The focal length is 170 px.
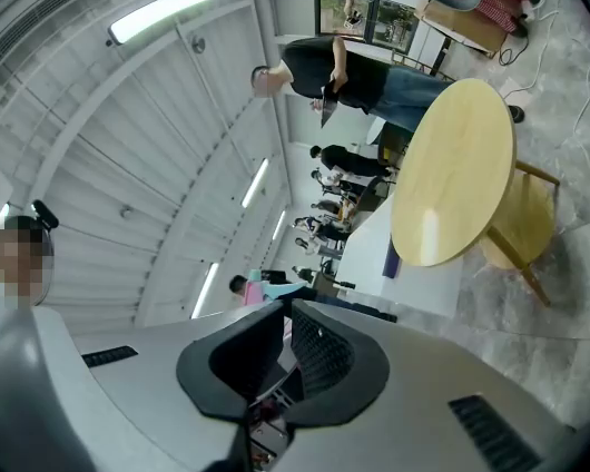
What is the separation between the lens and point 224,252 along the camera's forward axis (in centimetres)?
350.1

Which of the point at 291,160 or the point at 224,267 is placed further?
the point at 291,160

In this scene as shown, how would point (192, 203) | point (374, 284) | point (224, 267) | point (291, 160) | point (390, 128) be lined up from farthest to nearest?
point (291, 160)
point (224, 267)
point (192, 203)
point (390, 128)
point (374, 284)

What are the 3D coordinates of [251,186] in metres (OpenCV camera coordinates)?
(-0.796, -0.897, 2.889)

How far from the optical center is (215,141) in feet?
6.698

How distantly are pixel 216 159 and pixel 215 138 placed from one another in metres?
0.332

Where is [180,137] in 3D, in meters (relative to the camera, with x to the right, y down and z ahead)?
(-1.305, -1.113, 1.479)

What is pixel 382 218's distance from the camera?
3.989 feet

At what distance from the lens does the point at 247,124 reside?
2.268 meters

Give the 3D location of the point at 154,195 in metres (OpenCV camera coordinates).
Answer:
(-1.559, -0.421, 1.469)

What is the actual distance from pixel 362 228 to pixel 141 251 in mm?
2520

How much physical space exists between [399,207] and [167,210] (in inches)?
90.19

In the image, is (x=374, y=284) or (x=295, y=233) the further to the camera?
(x=295, y=233)

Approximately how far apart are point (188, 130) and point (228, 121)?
0.816 metres

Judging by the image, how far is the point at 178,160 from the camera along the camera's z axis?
1.605m

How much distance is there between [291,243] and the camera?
429.3 centimetres

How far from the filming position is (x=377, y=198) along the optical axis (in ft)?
5.863

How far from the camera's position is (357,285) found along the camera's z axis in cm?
123.4

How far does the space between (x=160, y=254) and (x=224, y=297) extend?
2.421m

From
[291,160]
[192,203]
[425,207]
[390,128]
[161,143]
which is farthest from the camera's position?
[291,160]

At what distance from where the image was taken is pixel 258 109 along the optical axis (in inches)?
92.89

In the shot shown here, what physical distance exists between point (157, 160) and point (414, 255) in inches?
85.40

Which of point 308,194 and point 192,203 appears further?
point 308,194
